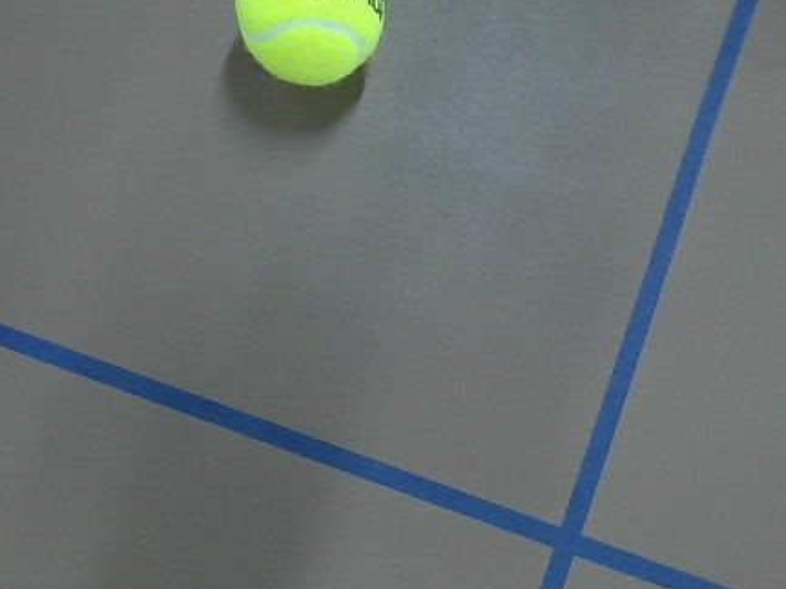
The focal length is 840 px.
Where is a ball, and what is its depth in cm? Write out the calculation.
Position in the image: (309, 2)
Edge pixels: (237, 14), (383, 14)
Span in pixels = 383 - 237 = 146 px
Actual span ≈ 6.4 cm
Depth = focal length * actual span / span in pixels = 840 * 6.4 / 146 = 36.8 cm
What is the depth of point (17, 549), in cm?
38.8
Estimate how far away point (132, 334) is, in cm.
40.1
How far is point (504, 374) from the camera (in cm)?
40.1
